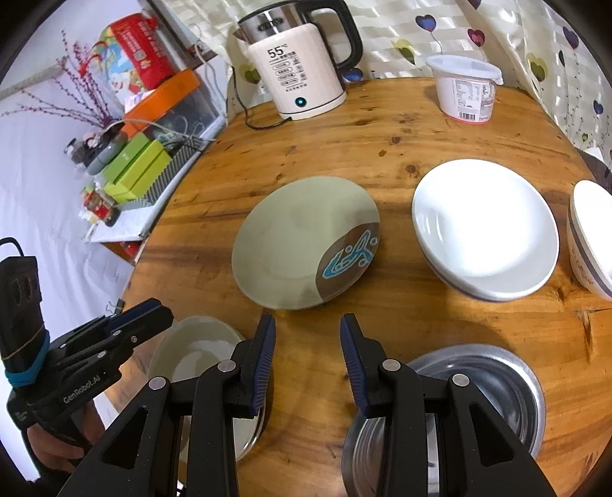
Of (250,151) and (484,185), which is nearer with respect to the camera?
(484,185)

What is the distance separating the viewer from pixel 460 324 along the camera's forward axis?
14.4 cm

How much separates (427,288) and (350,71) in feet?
1.66

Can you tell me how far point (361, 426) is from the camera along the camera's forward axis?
0.347 ft

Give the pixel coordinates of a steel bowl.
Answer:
[497, 386]

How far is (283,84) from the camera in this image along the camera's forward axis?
1.078 ft

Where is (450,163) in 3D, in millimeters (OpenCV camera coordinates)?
(110, -73, 143)

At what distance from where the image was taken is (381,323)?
17.0cm

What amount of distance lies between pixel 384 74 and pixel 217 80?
1.620 ft

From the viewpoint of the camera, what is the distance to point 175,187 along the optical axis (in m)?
0.51

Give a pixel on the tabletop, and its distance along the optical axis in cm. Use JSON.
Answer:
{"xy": [382, 126], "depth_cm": 29.2}

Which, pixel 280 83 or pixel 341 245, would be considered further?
pixel 280 83

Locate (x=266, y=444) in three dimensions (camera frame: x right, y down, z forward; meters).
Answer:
(-0.033, 0.152, 0.148)

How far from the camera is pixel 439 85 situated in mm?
228

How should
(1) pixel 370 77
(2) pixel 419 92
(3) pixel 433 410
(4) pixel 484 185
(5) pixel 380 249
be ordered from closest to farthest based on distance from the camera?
(3) pixel 433 410 → (4) pixel 484 185 → (5) pixel 380 249 → (2) pixel 419 92 → (1) pixel 370 77

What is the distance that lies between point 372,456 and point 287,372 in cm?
9.8

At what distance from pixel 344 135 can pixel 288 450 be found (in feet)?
1.25

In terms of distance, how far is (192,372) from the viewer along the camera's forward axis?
0.661 ft

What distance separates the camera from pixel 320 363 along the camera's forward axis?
17.1 centimetres
